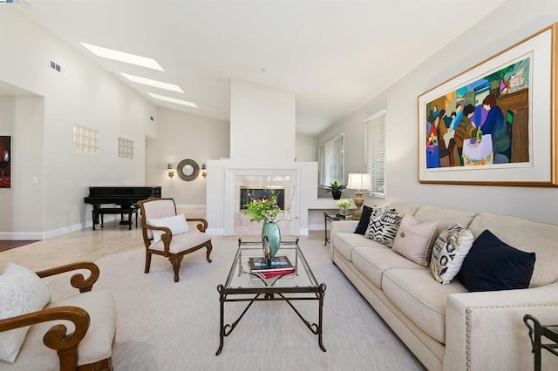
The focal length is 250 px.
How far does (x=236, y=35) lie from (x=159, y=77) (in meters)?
3.31

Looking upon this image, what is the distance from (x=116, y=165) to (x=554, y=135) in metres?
8.14

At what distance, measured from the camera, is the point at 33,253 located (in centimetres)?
388

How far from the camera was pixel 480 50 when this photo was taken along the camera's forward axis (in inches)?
92.4

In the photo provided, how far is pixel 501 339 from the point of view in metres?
1.19

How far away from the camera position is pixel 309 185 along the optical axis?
545 cm

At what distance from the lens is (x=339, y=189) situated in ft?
18.7

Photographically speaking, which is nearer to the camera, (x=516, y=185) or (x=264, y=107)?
(x=516, y=185)

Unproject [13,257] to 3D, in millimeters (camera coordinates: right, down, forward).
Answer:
(-3893, 1055, 3703)

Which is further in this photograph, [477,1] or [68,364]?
[477,1]

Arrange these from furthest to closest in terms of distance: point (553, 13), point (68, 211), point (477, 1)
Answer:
point (68, 211)
point (477, 1)
point (553, 13)

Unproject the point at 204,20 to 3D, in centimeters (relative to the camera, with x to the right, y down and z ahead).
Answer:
(-97, -216, 330)

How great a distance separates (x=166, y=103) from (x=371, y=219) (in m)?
7.85

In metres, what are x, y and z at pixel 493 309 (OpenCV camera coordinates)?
(1.01, 0.58, 1.18)

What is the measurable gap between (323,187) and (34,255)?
6370mm

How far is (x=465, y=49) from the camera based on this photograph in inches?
99.7

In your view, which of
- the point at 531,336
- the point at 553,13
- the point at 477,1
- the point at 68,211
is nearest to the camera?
the point at 531,336

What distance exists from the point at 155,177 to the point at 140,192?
3.58 meters

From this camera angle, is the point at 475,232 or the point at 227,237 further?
the point at 227,237

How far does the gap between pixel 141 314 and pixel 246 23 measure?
3419 millimetres

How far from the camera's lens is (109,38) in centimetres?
449

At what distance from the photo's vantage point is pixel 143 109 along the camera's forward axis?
8.14 meters

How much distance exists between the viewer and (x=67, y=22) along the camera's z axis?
4258 mm
